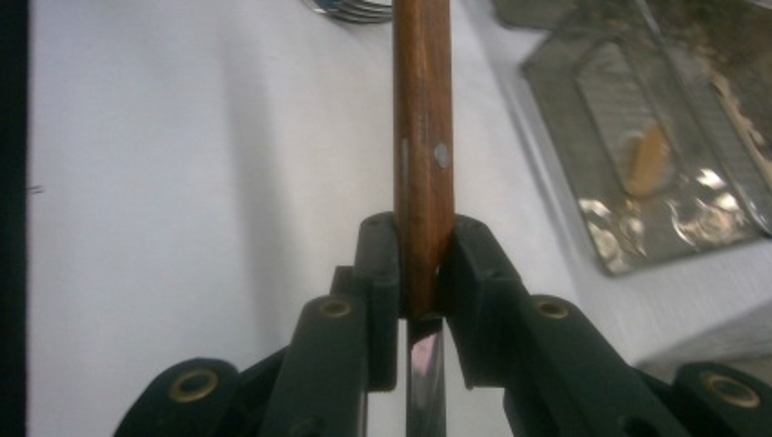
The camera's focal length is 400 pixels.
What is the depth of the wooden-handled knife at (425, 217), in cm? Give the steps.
Real span ≈ 1.3 cm
Edge pixels: (397, 218), (453, 217)
Span in the image = √((453 − 397)² + (218 − 217)²) = 56 px
Depth = focal length × real span / span in the image = 400 × 1.3 / 56 = 9.3 cm
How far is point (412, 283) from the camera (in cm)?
8.9
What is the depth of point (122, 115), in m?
0.150
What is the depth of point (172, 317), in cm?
13.2
